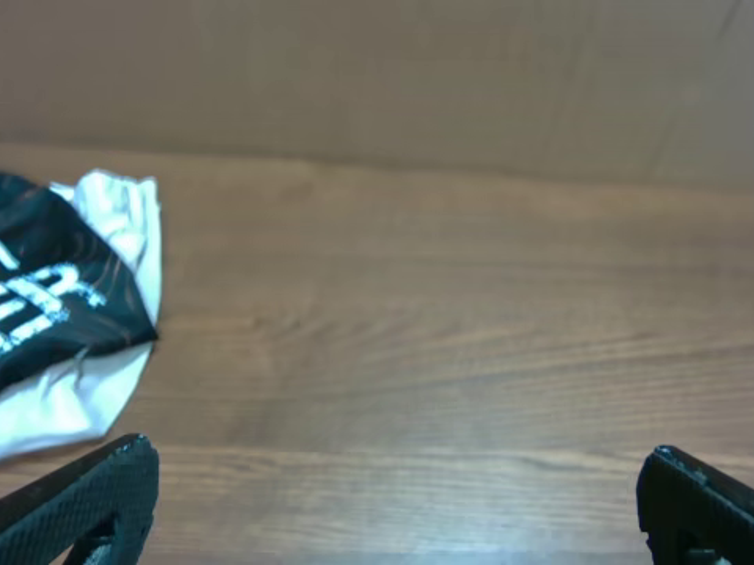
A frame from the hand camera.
finger-to-T-shirt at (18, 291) gap = 36.4 cm
